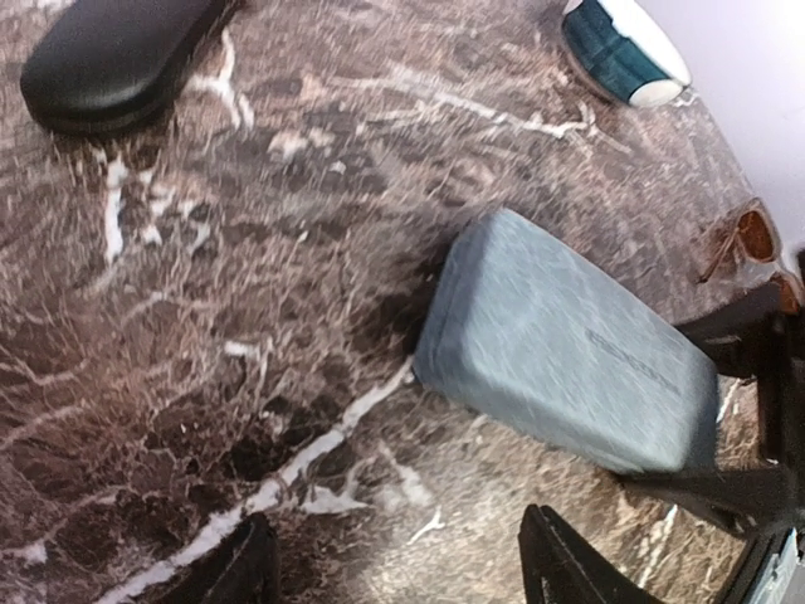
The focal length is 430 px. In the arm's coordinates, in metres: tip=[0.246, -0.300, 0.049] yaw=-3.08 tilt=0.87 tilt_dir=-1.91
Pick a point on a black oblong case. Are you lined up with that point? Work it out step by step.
Black oblong case: at (110, 66)
Spot straight below the gripper: (350, 514)
Offset right in the image ≈ -0.098 m
Offset up in the image ≈ 0.128 m
Image right, in the arm's axes = (cos(yaw), sin(yaw)) = (cos(-3.08), sin(-3.08)) = (-0.998, -0.062)
Image up, in the arm's axes = (-sin(yaw), cos(yaw)) = (0.062, -0.998)
Move = offset right · image right + offset up · image up = -0.098 · (-0.998, -0.062) + 0.128 · (0.062, -0.998) = (0.106, -0.122) m
New position = tip + move = (0.246, -0.300) + (0.106, -0.122) = (0.352, -0.422) m
Distance to move = √(0.106² + (-0.122)²) = 0.162 m
Lined up (within 0.02 m)? 0.162 ≥ 0.02, so no
